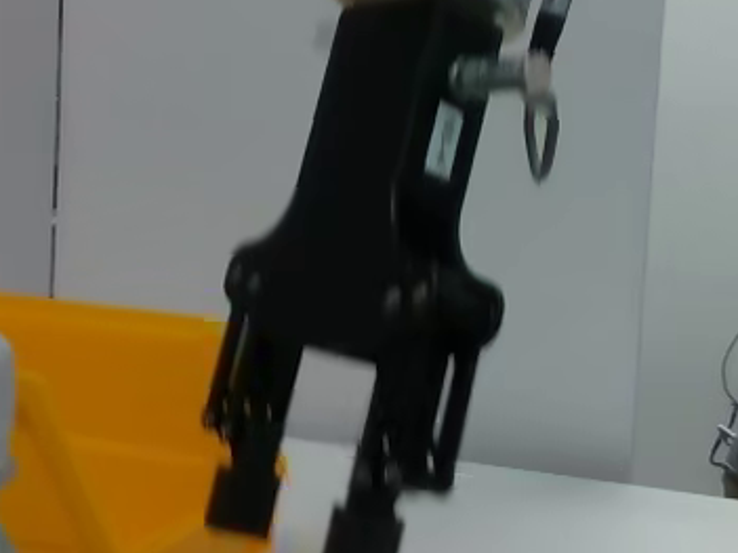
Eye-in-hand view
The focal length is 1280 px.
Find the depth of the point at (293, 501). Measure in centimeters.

70.9 centimeters

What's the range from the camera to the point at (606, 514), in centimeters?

72.1 centimeters

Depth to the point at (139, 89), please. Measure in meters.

0.853 meters

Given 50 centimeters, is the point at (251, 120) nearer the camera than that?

nope

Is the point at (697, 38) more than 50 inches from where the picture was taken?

yep

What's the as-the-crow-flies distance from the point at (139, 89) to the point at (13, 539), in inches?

18.4 inches

